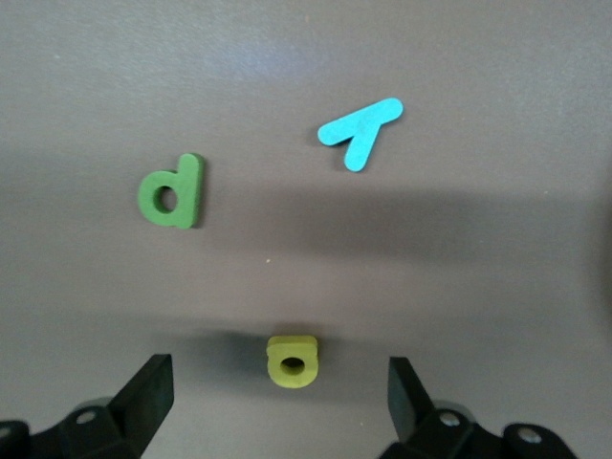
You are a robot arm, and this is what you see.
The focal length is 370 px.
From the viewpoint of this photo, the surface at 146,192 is 15.6 cm away.
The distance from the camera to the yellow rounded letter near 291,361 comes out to 18.3 cm.
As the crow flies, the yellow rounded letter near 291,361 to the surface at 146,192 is 10.4 cm.
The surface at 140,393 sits 12.1 cm from the camera.
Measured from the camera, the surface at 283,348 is 17.4 cm away.
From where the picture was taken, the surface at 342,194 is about 16.3 cm away.
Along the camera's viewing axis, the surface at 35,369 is 18.5 cm out.
